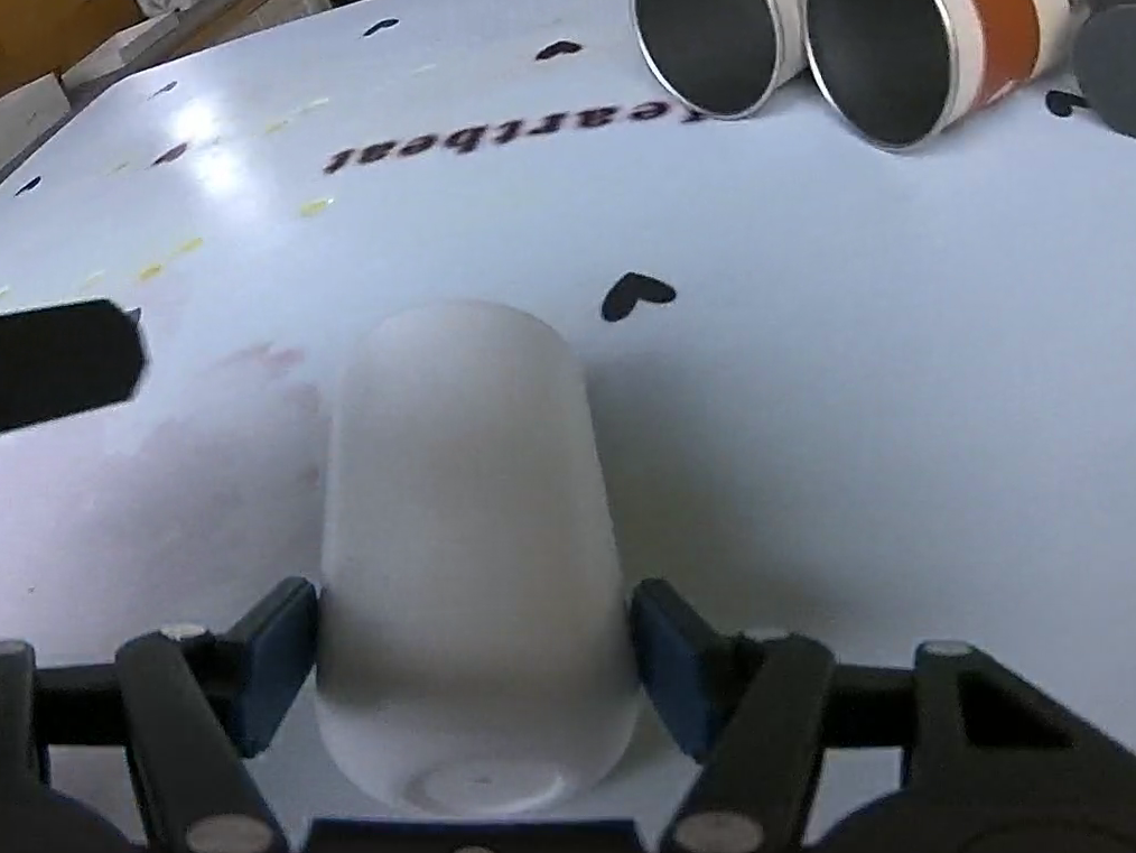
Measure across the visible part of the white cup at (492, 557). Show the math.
True size ≈ 4.8 cm
Edges: (320, 580), (617, 541)
Size in the image = sqrt((617 - 320)^2 + (580 - 541)^2) = 300 px
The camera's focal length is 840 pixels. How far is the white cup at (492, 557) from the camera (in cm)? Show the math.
Distance = focal length * true size / size in the image = 840 * 4.8 / 300 = 13.4 cm
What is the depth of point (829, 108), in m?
0.314
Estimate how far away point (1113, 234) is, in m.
0.210
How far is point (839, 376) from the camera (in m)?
0.212
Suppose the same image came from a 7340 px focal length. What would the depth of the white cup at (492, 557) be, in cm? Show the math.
Distance = focal length * true size / size in the image = 7340 * 4.8 / 300 = 117.4 cm
